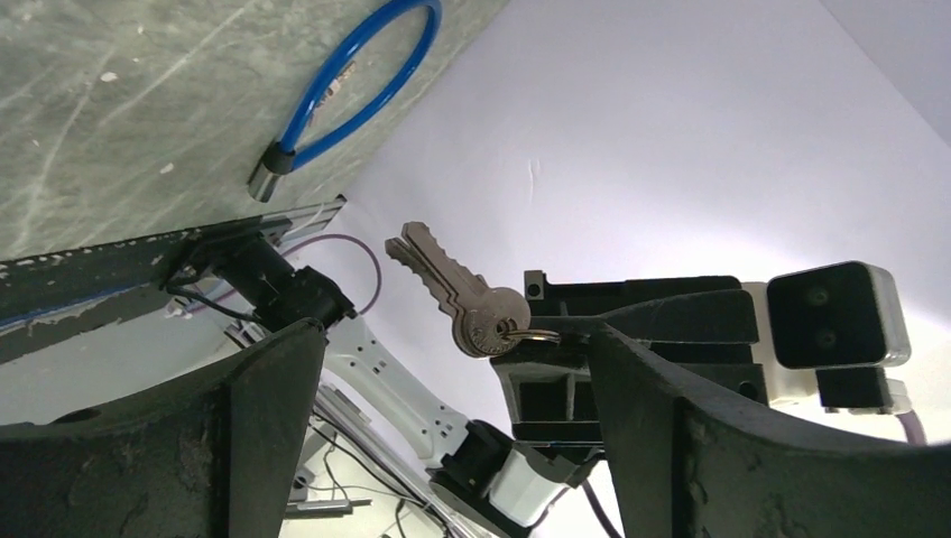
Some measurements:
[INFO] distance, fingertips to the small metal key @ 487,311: 0.6 inches
